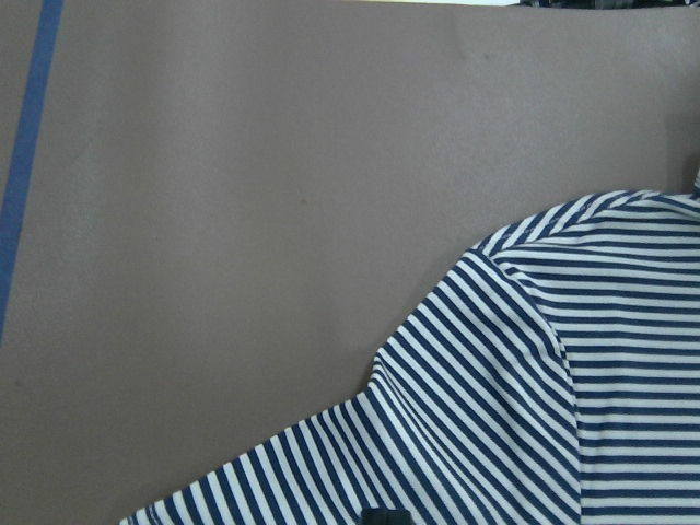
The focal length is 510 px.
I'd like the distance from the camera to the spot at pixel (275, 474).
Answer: 0.179 meters
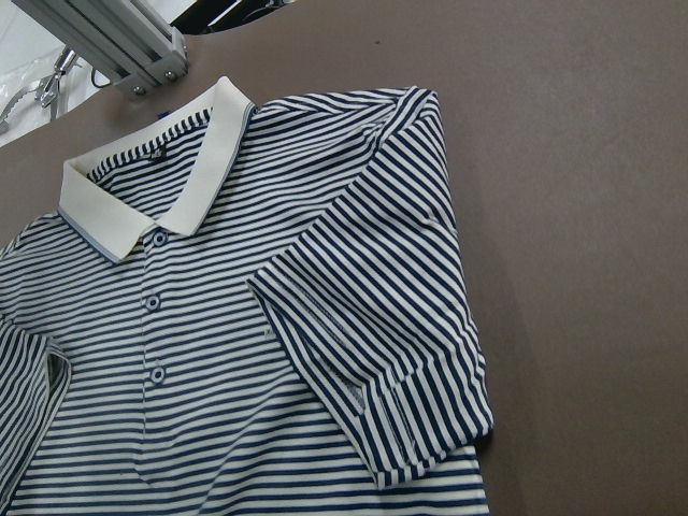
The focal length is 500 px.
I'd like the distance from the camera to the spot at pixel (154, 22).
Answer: 0.383 meters
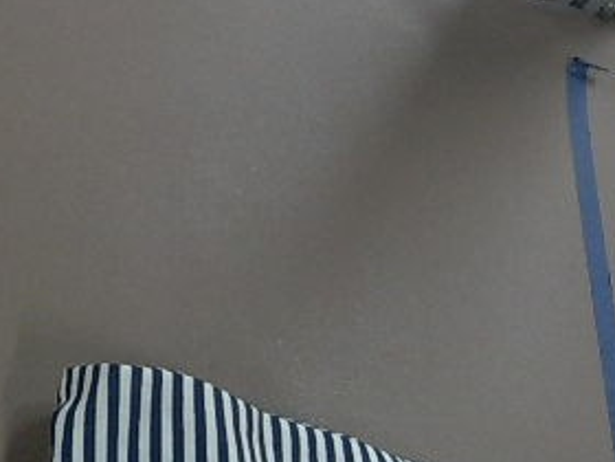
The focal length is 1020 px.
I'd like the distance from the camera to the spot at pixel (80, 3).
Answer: 0.370 meters
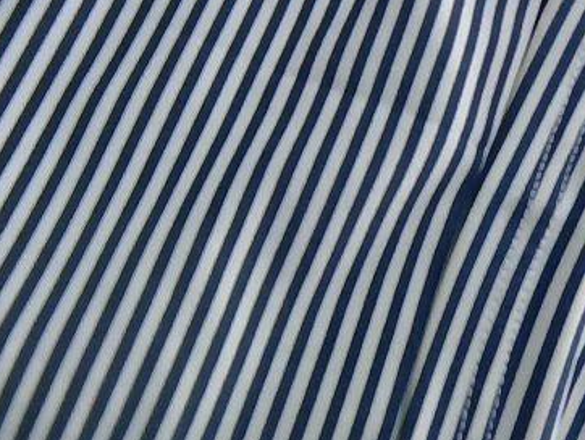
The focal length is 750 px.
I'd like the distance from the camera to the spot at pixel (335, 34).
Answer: 0.187 meters
